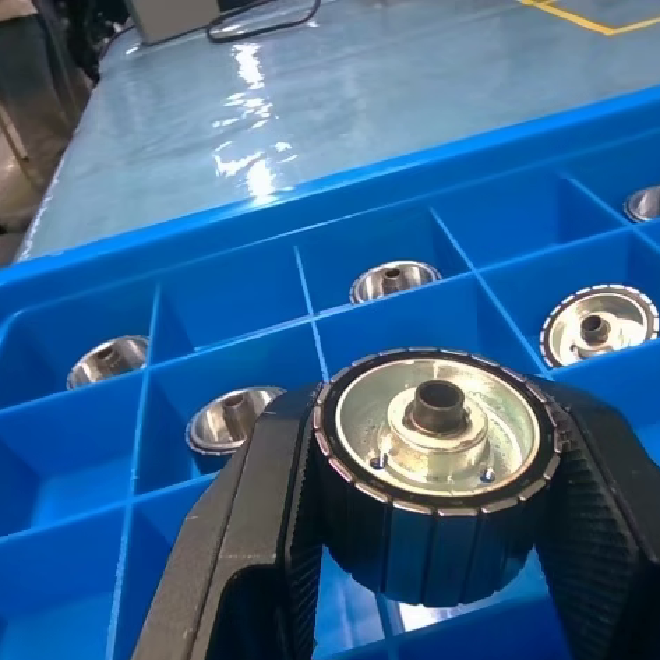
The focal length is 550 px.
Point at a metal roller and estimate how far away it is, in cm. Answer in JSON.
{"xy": [427, 419], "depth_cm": 7.5}
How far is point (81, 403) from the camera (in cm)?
17.6
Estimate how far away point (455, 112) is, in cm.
40.7
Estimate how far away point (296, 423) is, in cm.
8.0
